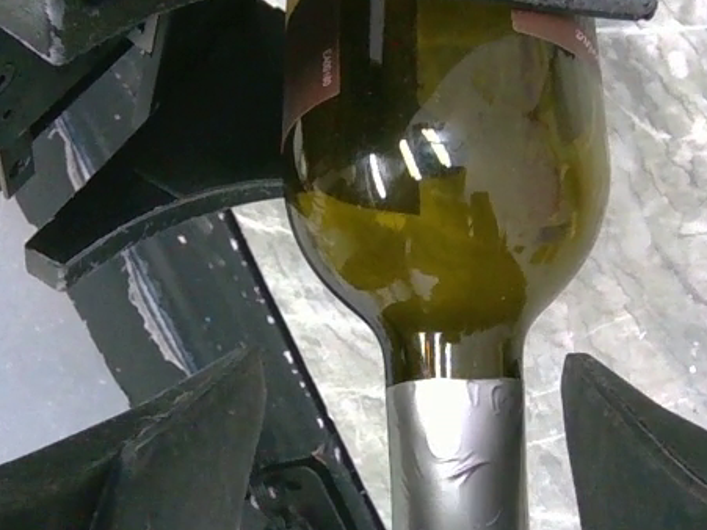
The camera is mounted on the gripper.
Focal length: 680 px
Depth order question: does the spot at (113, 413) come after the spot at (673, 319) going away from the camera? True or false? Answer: True.
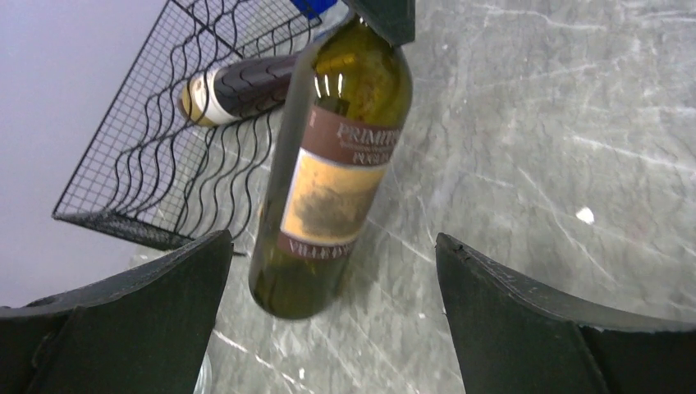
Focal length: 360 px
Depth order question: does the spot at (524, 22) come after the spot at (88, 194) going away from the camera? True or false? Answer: False.
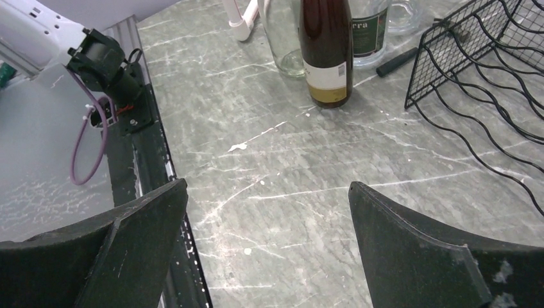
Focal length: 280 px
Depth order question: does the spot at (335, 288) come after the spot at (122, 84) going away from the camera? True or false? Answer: False.
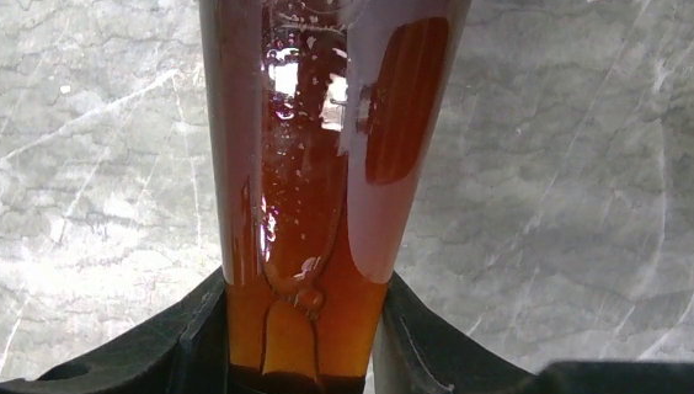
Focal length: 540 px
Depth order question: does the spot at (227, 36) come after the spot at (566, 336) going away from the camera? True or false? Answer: False.
